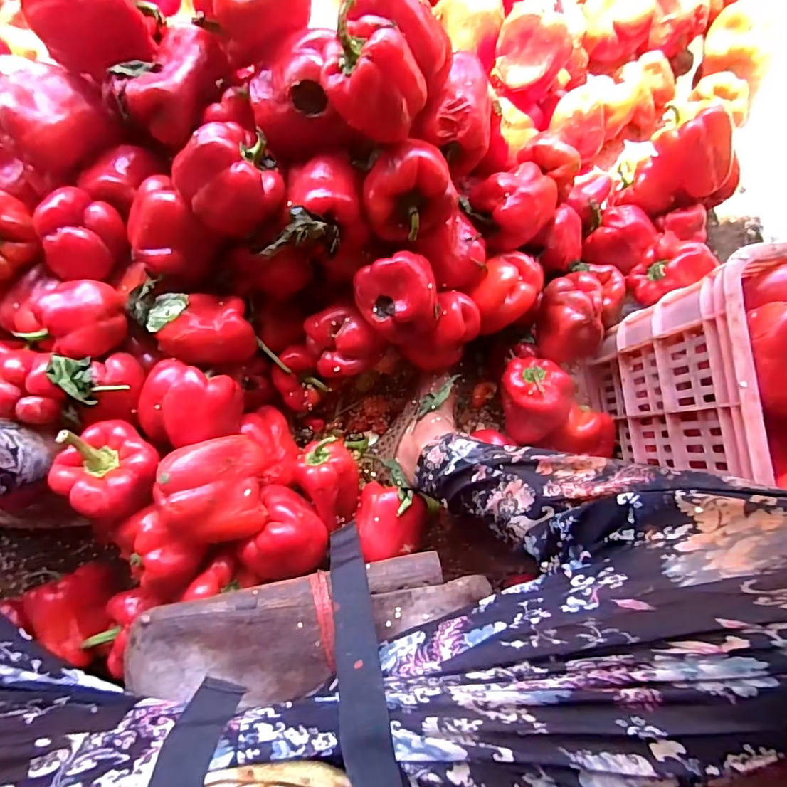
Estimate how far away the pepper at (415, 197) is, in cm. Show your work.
Opposite edges: (410, 139), (410, 242)
True size ≈ 10.4 cm
Size in pixels = 242 − 139 = 103 px
Focal length ≈ 470 px
Depth = focal length × true size ÷ size in pixels = 470 × 10.4 ÷ 103 = 47.5 cm
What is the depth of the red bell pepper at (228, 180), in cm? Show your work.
Opposite edges: (195, 131), (270, 217)
True size ≈ 11.4 cm
Size in pixels = √((270 − 195)² + (217 − 131)²) = 114 px
Depth = focal length × true size ÷ size in pixels = 470 × 11.4 ÷ 114 = 47.0 cm
